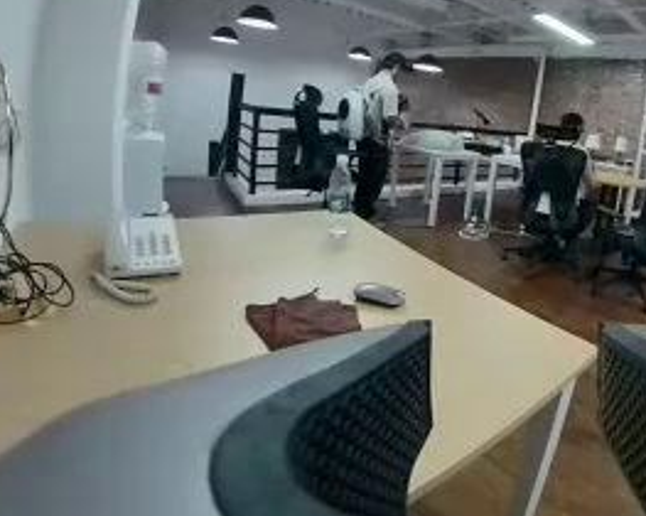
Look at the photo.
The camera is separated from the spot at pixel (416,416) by 9.4 cm.
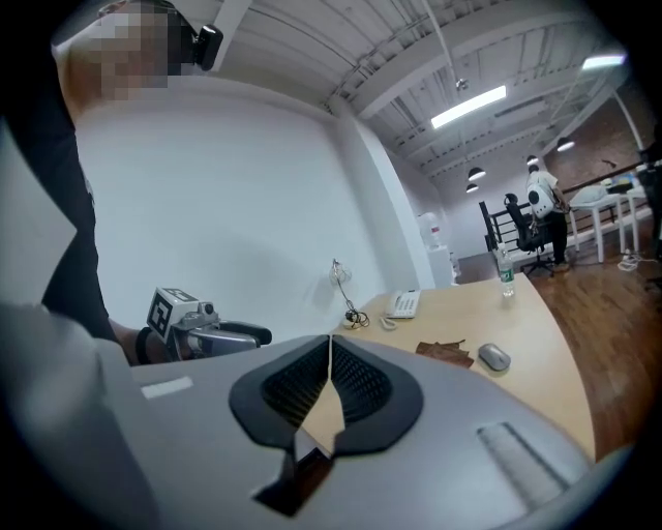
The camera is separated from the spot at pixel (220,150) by 66.3 cm.
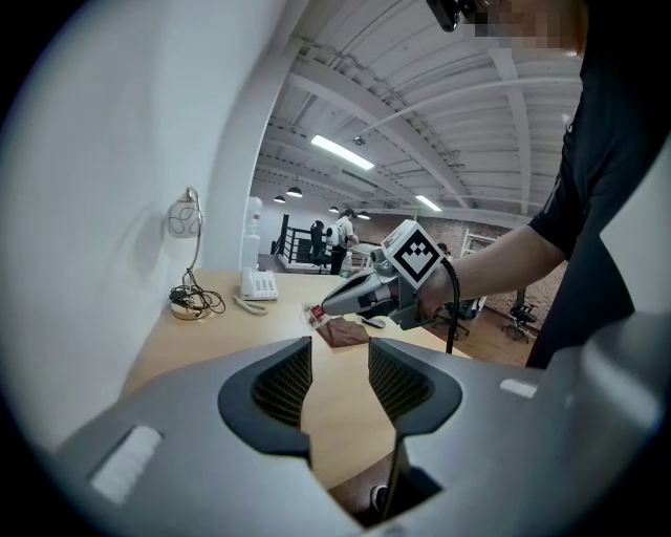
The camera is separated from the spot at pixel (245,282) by 61.4 cm.
